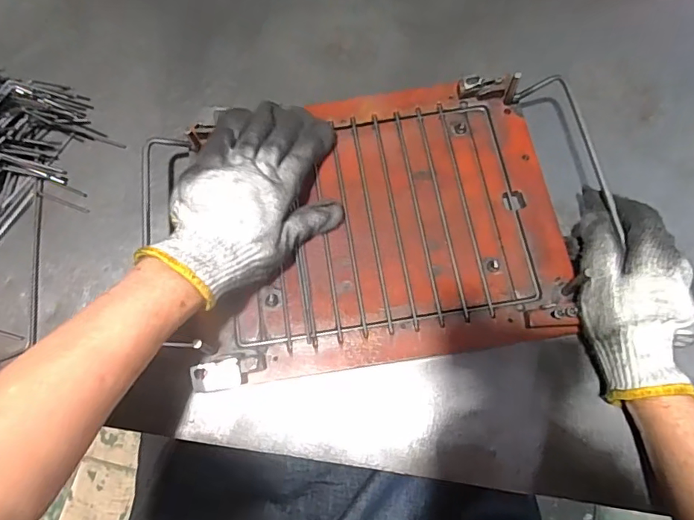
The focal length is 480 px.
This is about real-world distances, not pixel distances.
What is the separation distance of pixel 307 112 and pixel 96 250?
0.224 meters

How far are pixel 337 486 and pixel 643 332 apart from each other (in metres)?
0.380

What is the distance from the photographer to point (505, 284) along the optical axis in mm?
384

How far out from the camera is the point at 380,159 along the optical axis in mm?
426

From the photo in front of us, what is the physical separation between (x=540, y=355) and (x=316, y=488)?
0.316m

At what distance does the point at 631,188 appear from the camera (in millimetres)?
429

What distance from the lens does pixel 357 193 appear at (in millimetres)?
415

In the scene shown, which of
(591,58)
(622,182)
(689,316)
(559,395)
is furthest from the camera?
(591,58)

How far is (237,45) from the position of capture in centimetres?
49.9

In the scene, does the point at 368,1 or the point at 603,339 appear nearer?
the point at 603,339

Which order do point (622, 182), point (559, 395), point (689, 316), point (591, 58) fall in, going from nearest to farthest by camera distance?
point (689, 316)
point (559, 395)
point (622, 182)
point (591, 58)

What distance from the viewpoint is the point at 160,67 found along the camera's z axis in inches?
19.16

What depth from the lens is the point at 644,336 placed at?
323 millimetres

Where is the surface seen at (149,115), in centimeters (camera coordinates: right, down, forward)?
(-19.2, -14.0, 46.6)

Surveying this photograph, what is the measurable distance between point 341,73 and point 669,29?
1.088ft

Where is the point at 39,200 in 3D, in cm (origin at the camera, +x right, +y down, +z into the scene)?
(-28.1, -5.5, 43.8)

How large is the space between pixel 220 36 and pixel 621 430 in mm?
518

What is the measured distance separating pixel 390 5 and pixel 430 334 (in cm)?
34.9

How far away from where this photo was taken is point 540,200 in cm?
40.6

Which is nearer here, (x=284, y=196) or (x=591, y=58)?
(x=284, y=196)

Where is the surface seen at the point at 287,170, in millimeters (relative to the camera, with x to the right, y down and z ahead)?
(-48, -71, 383)

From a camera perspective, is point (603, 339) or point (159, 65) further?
point (159, 65)

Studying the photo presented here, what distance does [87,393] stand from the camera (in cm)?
26.2
